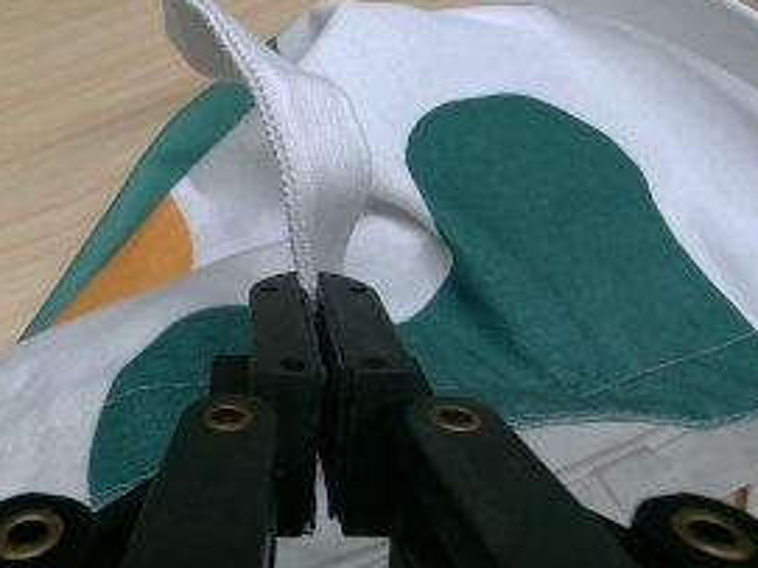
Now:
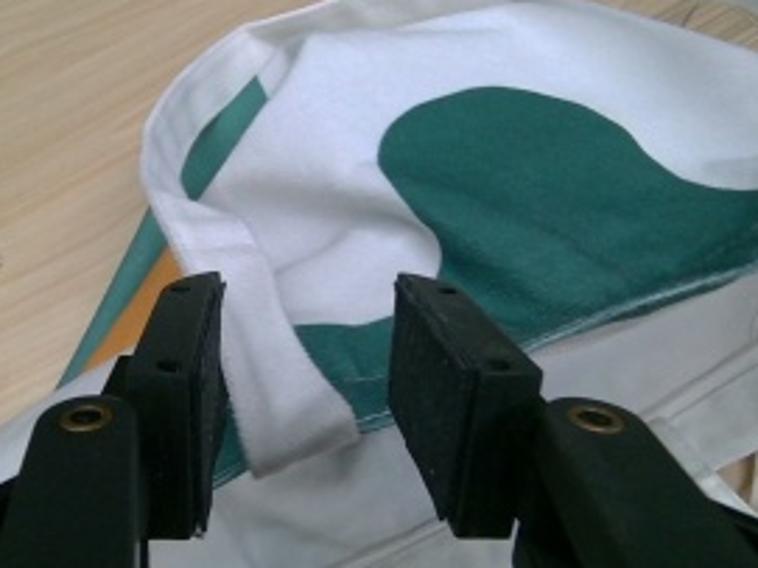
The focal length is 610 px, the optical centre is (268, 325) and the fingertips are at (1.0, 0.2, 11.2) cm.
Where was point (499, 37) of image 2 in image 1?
[536, 42]
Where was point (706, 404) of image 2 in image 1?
[692, 436]
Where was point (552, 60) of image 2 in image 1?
[585, 78]
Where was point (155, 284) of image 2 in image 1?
[132, 248]
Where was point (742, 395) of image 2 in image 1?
[734, 429]
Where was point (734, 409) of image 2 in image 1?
[720, 444]
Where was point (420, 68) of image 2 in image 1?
[455, 61]
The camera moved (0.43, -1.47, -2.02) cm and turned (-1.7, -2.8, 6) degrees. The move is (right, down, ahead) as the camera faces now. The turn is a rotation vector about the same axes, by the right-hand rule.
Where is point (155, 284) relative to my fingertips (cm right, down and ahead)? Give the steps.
In image 1: (132, 248)
Lens distortion: small
Corrected for the turn = (132, 248) rotated by (1.7, 2.8, -6) degrees = (154, 243)
Shift in y = 243 − 284 = -41 px
Pixels from centre = 243 − 325 = -82 px
Depth = (focal length × move down − pixels from centre × move ahead) ÷ shift = (610 × (-1.47) − (-82) × (-2.02)) ÷ (-41) = (-896.7 − 165.64) ÷ (-41) = -1062.34 ÷ (-41) = 25.9 cm
Right of the camera = (x − centre x) × depth ÷ focal length = (155 − 268) × 25.9 ÷ 610 = -4.8 cm
Down from the camera = (y − centre y) × depth ÷ focal length = (284 − 325) × 25.9 ÷ 610 = -1.7 cm
Offset = (right, down, depth) − fingertips = (-4.8, -1.7, 25.9) − (1.0, 0.2, 11.2) = (-5.8, -1.9, 14.7) cm
Between the fingers? no
